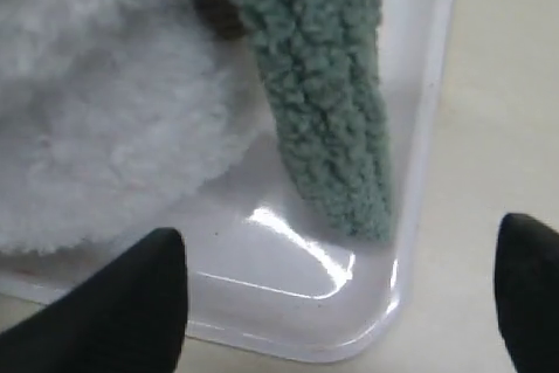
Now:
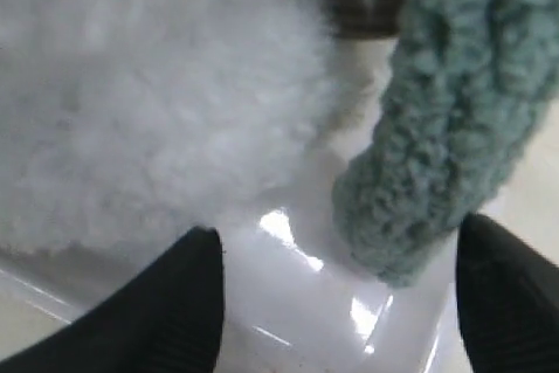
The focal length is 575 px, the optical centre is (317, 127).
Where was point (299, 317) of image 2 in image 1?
[285, 270]
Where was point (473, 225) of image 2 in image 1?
on the gripper
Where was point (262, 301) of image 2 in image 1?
[252, 265]
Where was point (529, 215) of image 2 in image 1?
[455, 144]
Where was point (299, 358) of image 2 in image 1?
[292, 302]
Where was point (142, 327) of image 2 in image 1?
on the gripper
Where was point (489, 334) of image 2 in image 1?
on the gripper
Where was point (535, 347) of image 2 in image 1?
on the gripper
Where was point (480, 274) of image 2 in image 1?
on the gripper
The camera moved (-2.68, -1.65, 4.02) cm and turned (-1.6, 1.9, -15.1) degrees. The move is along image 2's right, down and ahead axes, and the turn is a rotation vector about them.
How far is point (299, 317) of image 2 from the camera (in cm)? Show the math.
Same point in image 1: (285, 270)
Lens distortion: small
With the camera's turn undone = (285, 270) rotated by (1.6, -1.9, 15.1) degrees = (232, 238)
Shift in y = 238 - 317 = -79 px
Pixels from centre = 238 - 127 = 111 px
Depth = (focal length · move down - pixels from centre · move ahead) / shift = (575 · (-1.65) - 111 · 4.02) / (-79) = (-948.75 - 446.22) / (-79) = -1394.97 / (-79) = 17.7 cm
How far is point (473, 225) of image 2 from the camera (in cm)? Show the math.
Same point in image 1: it moves with the camera, so can't triangulate
Depth by eye ≈ 11.1 cm
